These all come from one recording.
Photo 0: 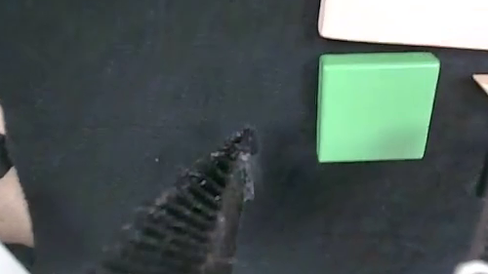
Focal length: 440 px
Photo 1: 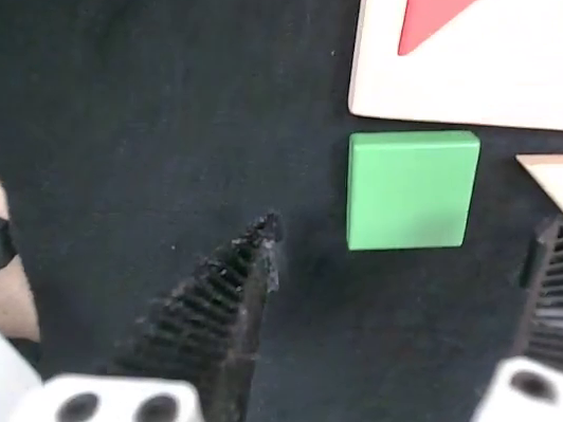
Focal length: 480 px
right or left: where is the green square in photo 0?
Right.
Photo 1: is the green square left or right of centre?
Right.
